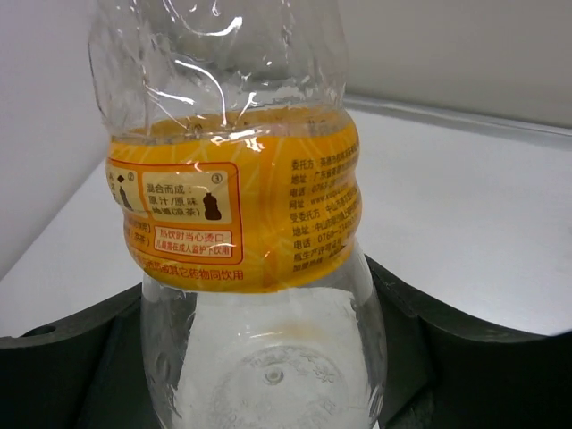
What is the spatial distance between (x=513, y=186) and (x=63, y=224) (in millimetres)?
801

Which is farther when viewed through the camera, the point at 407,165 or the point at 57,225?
the point at 57,225

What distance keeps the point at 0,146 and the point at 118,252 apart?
0.290 metres

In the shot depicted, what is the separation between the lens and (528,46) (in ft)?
1.430

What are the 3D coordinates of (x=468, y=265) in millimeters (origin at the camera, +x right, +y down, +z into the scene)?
(220, 60, 427)

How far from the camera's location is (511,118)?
0.527m

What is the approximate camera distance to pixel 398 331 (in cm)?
8.6

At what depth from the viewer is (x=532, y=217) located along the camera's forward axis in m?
0.432

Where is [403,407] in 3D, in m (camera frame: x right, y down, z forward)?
(0.028, 0.045, 0.084)

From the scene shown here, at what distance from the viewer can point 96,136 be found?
29.92 inches

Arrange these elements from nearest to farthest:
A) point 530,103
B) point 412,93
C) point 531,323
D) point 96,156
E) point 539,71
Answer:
point 531,323, point 539,71, point 530,103, point 412,93, point 96,156

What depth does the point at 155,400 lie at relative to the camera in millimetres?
100

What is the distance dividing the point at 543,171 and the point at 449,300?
21.9 centimetres

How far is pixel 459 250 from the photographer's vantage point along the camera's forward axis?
0.440 metres

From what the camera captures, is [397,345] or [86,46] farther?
[86,46]

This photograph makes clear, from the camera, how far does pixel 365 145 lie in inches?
22.47

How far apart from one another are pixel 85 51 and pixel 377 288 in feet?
2.648

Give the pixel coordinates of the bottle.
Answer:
[242,206]
